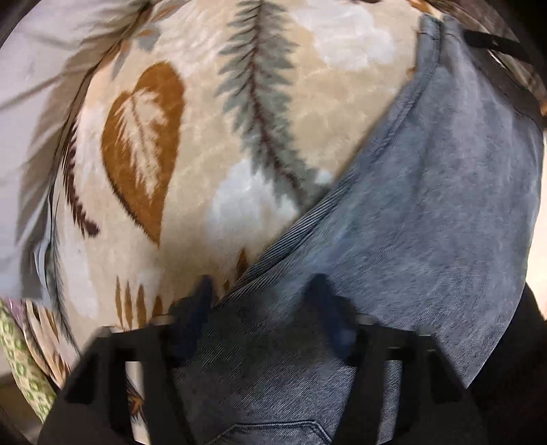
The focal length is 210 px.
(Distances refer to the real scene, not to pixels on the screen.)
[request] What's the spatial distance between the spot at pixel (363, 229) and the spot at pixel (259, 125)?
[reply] It comes to 0.093 m.
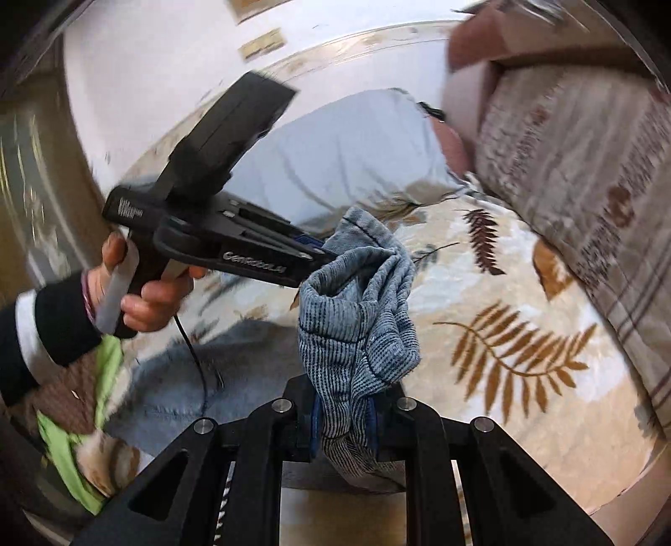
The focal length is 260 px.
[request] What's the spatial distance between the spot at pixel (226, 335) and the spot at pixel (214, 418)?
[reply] It comes to 0.143 m.
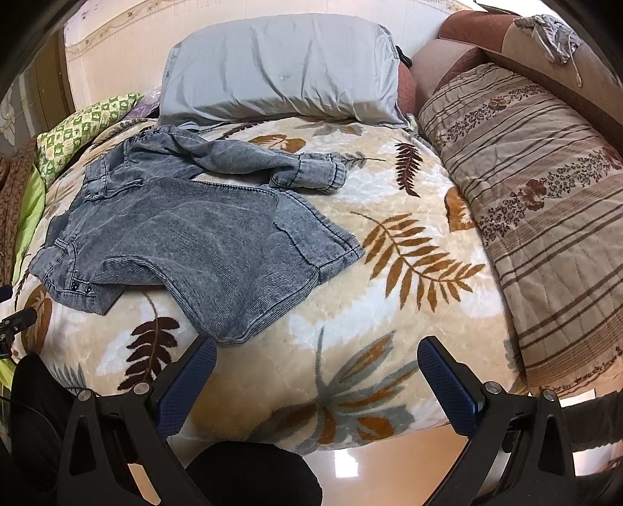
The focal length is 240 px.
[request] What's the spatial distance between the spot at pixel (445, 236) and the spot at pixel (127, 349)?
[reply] It comes to 0.401 m.
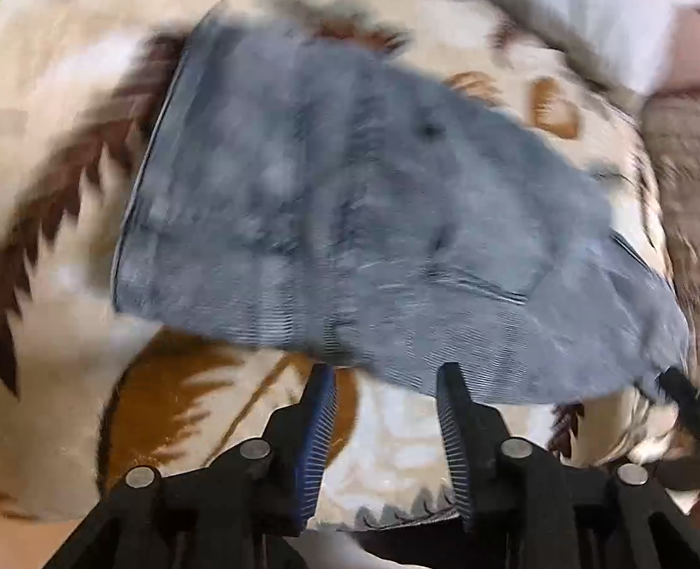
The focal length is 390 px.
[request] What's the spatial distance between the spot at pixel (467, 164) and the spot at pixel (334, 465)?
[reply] It comes to 0.188 m.
